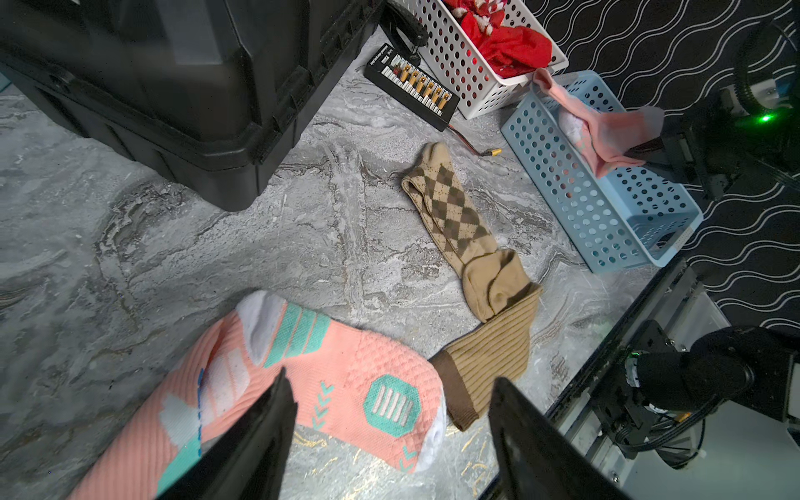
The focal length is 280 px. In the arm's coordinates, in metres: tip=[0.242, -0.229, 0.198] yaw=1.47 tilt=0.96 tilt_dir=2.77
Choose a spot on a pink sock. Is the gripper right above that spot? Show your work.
Pink sock: pixel (345, 388)
Spot straight below the gripper: (325, 385)
Error right in the image ≈ 0.017 m
Error up in the image ≈ -0.003 m
Image right, in the arm's axes = (cos(yaw), sin(yaw)) = (cos(1.47), sin(1.47)) = (0.101, 0.995)
Image up, in the arm's axes = (-sin(yaw), cos(yaw)) = (-0.995, 0.101)
Move = error right × image right + error up × image up = 0.017 × (0.101, 0.995) + (-0.003) × (-0.995, 0.101) = (0.005, 0.017) m
New position = tip + move = (0.242, -0.229) + (0.005, 0.017) = (0.247, -0.212) m
Distance to move = √(0.005² + 0.017²) = 0.018 m
Lined up (within 0.02 m)? 0.018 < 0.02, so yes
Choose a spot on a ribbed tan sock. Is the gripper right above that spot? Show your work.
Ribbed tan sock: pixel (490, 360)
Spot straight below the gripper: (325, 385)
Error right in the image ≈ 0.182 m
Error up in the image ≈ 0.021 m
Image right, in the arm's axes = (cos(yaw), sin(yaw)) = (cos(1.47), sin(1.47)) = (0.101, 0.995)
Image up, in the arm's axes = (-sin(yaw), cos(yaw)) = (-0.995, 0.101)
Move = error right × image right + error up × image up = 0.182 × (0.101, 0.995) + 0.021 × (-0.995, 0.101) = (-0.003, 0.183) m
New position = tip + move = (0.242, -0.229) + (-0.003, 0.183) = (0.239, -0.046) m
Distance to move = √((-0.003)² + 0.183²) = 0.183 m
Lined up (within 0.02 m)? 0.183 ≥ 0.02, so no
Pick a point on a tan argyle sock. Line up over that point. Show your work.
Tan argyle sock: pixel (454, 217)
Spot straight below the gripper: (325, 385)
Error right in the image ≈ 0.149 m
Error up in the image ≈ 0.181 m
Image right, in the arm's axes = (cos(yaw), sin(yaw)) = (cos(1.47), sin(1.47)) = (0.101, 0.995)
Image up, in the arm's axes = (-sin(yaw), cos(yaw)) = (-0.995, 0.101)
Move = error right × image right + error up × image up = 0.149 × (0.101, 0.995) + 0.181 × (-0.995, 0.101) = (-0.165, 0.167) m
New position = tip + move = (0.242, -0.229) + (-0.165, 0.167) = (0.077, -0.062) m
Distance to move = √((-0.165)² + 0.167²) = 0.235 m
Lined up to begin with (within 0.02 m)? 0.235 ≥ 0.02, so no
